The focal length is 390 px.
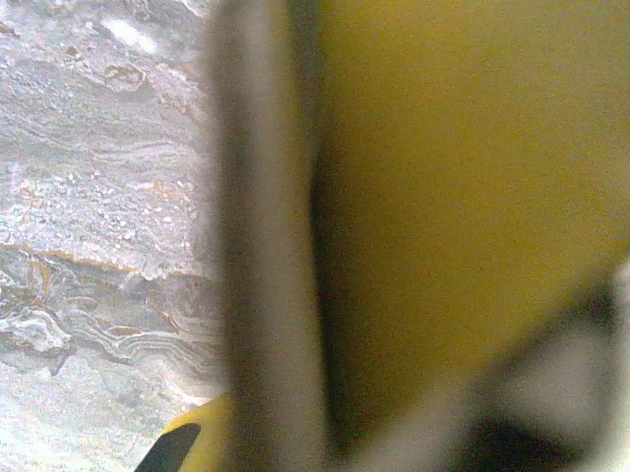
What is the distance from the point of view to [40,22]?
218mm

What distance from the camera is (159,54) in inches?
9.13

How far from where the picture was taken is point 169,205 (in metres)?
0.230

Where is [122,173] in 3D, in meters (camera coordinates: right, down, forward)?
(-0.116, -0.037, 0.225)

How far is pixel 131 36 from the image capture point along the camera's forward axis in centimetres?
22.8

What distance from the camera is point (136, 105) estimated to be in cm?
22.8

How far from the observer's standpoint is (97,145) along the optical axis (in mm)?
222

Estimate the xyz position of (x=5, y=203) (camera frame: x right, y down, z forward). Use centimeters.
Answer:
(-17.3, -1.9, 21.1)

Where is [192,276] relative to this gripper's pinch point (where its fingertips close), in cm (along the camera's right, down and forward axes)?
(-7.8, -1.1, 13.9)

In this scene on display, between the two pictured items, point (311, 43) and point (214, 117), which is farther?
point (214, 117)

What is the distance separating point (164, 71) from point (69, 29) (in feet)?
0.183

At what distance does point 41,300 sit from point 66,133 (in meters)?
0.095

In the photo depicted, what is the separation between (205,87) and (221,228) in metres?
0.088

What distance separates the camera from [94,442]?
21.6cm

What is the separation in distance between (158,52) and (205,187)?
8.6cm

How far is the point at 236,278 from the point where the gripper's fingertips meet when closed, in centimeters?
15.4

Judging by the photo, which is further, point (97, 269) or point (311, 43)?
point (97, 269)

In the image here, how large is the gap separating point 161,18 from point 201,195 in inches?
4.35

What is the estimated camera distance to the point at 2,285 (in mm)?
209

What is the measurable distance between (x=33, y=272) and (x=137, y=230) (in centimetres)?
5.9

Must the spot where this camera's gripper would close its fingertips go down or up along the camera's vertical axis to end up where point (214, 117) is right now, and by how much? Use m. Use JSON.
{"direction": "up", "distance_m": 0.109}

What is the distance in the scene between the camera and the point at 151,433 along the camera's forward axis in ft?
0.732

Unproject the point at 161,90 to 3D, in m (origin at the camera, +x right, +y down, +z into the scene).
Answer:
(-0.095, -0.088, 0.231)

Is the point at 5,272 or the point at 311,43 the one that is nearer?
the point at 311,43
